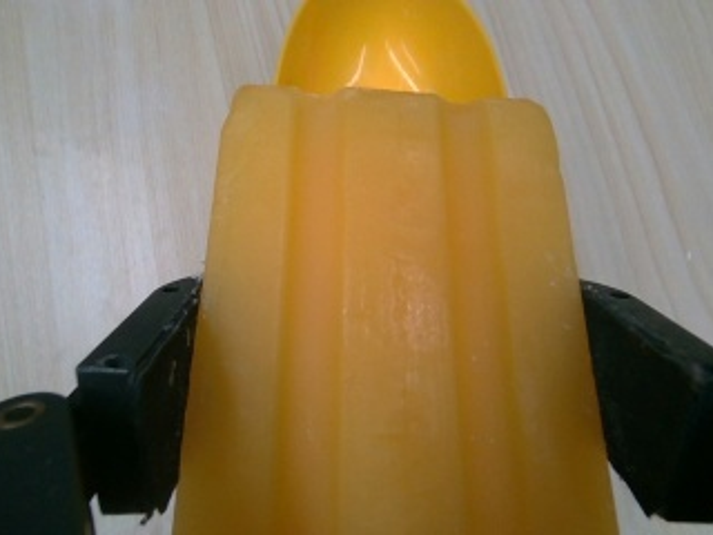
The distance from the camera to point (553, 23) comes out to 236 millimetres.
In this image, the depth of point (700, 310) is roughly 209 millimetres.
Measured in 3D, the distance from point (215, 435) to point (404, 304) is 37 millimetres.
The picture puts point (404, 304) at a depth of 81 millimetres.
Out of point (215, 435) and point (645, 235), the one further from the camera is point (645, 235).
